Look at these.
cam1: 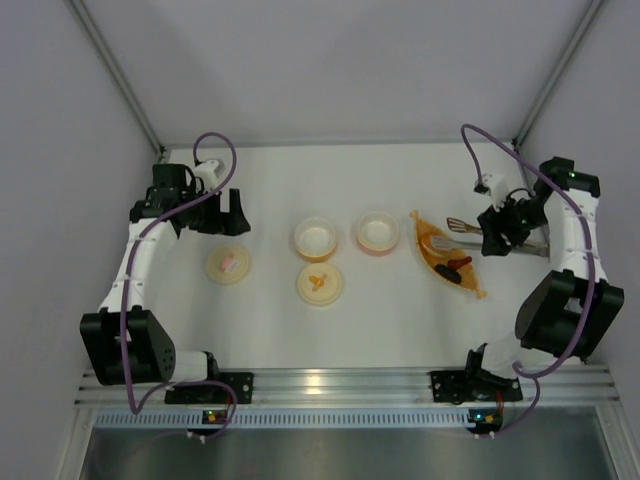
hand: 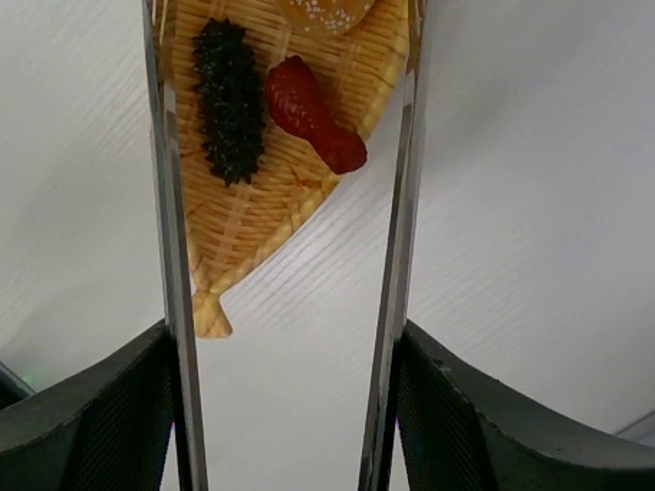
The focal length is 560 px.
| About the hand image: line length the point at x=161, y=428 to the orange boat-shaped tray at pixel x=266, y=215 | 14.5 centimeters |
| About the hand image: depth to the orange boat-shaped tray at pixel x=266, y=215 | 26.5 centimeters |
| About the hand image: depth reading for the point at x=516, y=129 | 27.2 centimeters |
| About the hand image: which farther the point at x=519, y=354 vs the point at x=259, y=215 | the point at x=519, y=354 |
